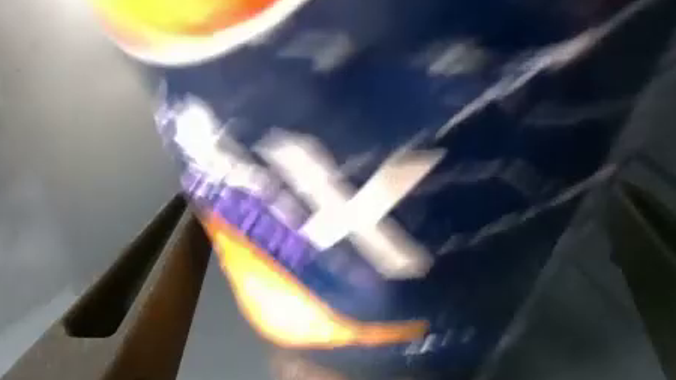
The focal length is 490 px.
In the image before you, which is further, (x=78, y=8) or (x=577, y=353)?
(x=78, y=8)

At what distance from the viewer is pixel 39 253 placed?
206mm

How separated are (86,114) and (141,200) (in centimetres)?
6.8

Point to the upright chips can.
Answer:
(382, 131)

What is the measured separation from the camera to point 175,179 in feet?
0.738

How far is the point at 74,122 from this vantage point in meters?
0.252

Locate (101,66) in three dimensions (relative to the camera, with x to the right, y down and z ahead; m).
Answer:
(-0.127, -0.066, 0.278)

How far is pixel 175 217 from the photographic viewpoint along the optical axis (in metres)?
0.105

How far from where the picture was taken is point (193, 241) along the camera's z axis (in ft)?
0.342

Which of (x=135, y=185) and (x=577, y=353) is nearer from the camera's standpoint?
(x=577, y=353)

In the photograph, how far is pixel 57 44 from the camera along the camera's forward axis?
29.4 cm

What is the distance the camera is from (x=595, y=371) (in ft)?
0.535

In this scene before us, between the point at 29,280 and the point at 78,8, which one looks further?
the point at 78,8

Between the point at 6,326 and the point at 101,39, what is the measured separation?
0.173 meters

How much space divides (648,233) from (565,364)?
0.298 feet

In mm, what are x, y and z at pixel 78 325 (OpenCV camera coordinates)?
(-41, 22, 81)

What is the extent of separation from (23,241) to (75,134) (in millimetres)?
60

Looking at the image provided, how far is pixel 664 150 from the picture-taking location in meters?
0.121
